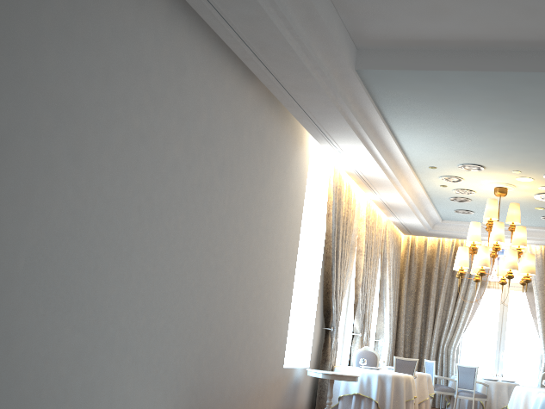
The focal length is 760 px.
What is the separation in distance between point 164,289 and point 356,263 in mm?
7983

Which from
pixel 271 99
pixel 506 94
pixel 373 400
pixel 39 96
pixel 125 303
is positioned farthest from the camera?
pixel 373 400

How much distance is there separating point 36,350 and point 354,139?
6.21m

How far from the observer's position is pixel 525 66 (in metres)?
8.17

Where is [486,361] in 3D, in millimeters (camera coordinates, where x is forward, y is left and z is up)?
(23941, -6866, -5014)

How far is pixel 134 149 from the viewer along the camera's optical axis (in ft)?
22.0

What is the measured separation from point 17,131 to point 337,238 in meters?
8.18

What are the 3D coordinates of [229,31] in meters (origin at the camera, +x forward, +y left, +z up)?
(7.52, 0.41, 1.67)

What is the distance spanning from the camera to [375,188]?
45.1ft

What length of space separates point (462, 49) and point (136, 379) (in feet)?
16.1

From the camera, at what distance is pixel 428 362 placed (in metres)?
16.5

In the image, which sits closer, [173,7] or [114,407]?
[114,407]

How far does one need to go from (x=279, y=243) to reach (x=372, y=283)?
17.9ft

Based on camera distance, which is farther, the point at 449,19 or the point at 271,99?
the point at 271,99

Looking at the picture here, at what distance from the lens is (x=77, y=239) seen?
598 cm

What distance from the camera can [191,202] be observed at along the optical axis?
25.7 feet

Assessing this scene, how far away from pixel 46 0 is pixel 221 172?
3.37 meters

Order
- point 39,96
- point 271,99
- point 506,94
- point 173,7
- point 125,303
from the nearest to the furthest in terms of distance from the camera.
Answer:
point 39,96
point 125,303
point 173,7
point 506,94
point 271,99

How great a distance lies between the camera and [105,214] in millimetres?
6323

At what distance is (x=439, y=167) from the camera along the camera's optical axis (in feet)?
41.7

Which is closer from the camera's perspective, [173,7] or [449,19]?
[173,7]

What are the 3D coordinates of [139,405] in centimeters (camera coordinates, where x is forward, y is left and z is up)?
(705, 123, -186)

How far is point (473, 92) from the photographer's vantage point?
8.99 m
